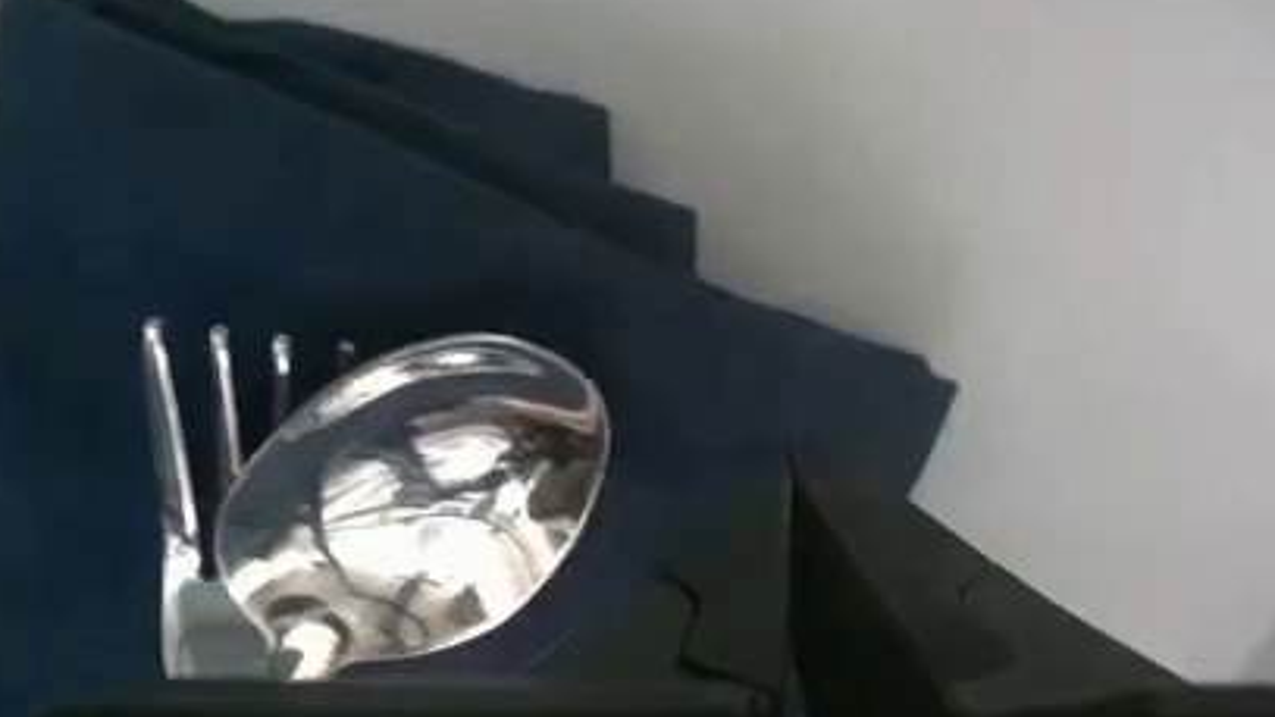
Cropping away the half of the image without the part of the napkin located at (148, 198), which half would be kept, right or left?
left
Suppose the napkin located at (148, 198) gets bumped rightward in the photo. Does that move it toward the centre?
yes
